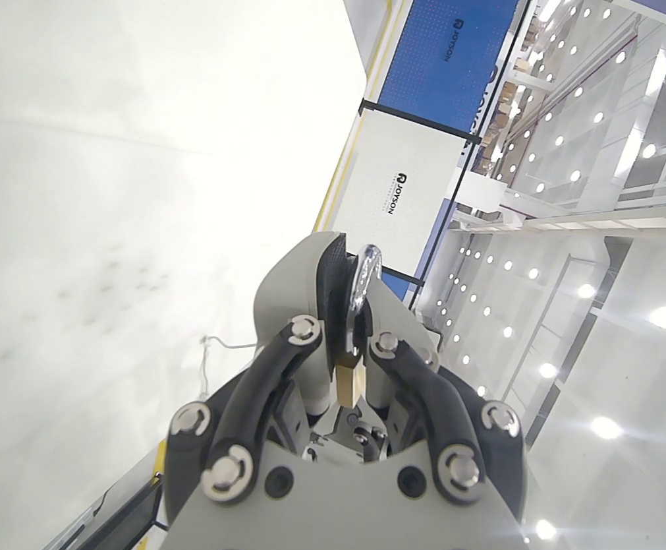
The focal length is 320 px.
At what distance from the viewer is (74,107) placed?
0.153m

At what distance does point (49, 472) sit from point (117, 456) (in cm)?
9.5

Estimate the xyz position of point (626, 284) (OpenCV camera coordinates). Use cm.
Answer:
(670.8, 23.9, 653.1)

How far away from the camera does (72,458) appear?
0.866 feet

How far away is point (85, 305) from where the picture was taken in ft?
0.699

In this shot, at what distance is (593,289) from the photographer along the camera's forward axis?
23.912ft

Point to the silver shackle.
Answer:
[367, 275]

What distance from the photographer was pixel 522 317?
902.1 cm

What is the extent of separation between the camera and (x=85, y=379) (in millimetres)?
242

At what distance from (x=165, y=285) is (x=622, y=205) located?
9958mm

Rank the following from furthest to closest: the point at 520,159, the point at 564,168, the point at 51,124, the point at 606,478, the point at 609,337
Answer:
1. the point at 520,159
2. the point at 564,168
3. the point at 609,337
4. the point at 606,478
5. the point at 51,124

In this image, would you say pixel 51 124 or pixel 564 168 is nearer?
pixel 51 124

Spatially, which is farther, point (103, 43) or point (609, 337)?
point (609, 337)

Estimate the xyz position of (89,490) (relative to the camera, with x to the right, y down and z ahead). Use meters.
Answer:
(-0.240, 0.211, 0.309)

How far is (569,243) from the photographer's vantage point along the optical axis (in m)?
8.202

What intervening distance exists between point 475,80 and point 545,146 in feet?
29.124

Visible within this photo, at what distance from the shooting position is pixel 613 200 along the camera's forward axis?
696.2cm

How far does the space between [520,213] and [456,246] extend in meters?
2.177
